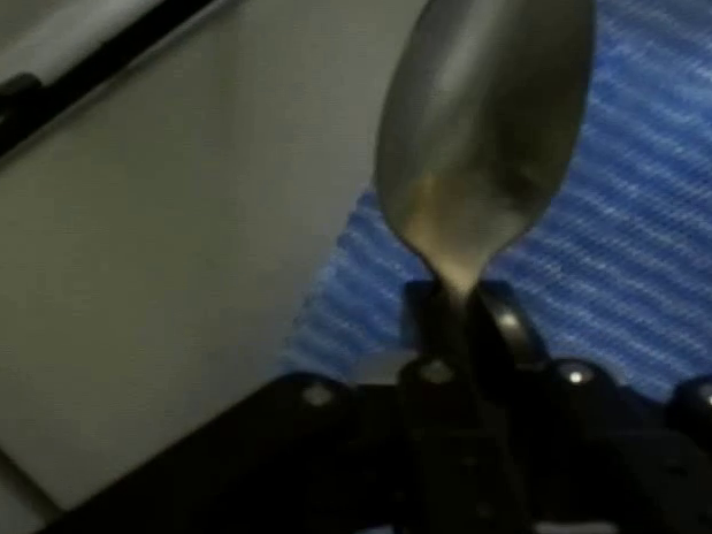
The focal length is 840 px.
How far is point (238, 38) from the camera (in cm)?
19.6
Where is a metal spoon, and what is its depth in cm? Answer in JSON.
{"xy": [484, 98], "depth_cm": 15.9}
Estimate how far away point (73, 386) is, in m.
0.228
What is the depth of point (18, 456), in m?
0.236
